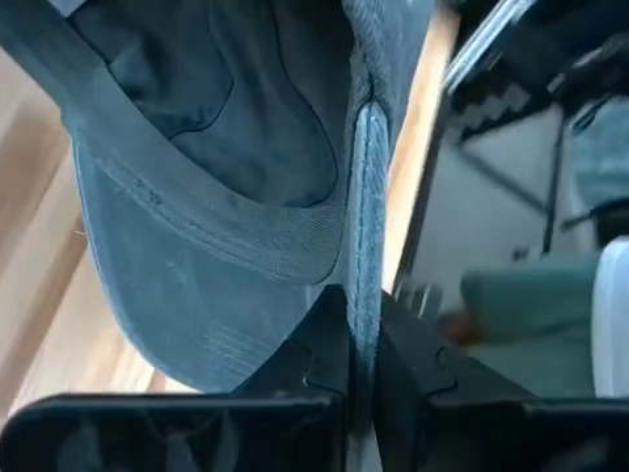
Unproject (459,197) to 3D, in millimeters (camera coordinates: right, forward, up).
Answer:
(689, 2018, 184)

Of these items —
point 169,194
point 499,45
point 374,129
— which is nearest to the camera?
point 374,129

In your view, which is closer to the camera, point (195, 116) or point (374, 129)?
point (374, 129)

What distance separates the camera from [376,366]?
8.1 cm

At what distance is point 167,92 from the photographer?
0.554 feet

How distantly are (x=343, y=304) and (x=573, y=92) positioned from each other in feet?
2.59

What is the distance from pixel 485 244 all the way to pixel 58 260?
2018 mm

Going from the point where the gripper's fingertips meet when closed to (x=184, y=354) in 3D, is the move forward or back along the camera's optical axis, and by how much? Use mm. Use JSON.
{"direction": "forward", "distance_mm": 62}

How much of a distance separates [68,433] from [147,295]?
0.14m

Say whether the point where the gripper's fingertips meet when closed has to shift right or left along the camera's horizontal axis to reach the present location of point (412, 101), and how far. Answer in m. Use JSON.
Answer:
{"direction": "right", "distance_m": 0.119}

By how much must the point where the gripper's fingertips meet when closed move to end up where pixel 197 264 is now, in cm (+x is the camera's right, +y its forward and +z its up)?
(-5.7, 6.0, 0.9)

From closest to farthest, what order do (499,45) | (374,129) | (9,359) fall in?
(374,129) < (9,359) < (499,45)

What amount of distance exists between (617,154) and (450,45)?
2.15 metres

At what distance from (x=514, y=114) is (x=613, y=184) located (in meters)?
1.89

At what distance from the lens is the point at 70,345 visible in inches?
13.25

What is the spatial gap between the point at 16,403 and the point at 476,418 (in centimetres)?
37.6

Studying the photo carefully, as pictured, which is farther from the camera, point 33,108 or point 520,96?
point 520,96

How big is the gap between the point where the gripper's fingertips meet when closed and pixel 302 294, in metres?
0.05

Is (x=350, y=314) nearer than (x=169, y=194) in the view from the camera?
Yes

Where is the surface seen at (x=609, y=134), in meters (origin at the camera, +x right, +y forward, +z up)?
(1.613, 2.295, 0.555)

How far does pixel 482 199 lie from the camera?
210.0 centimetres

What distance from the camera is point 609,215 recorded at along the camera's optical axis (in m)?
2.26

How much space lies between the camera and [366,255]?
0.08m

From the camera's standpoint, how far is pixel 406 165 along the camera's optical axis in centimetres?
54.0

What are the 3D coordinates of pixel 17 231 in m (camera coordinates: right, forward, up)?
(-0.231, 0.327, 0.004)

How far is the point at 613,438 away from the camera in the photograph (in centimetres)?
3.5

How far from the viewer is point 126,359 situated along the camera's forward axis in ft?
1.17
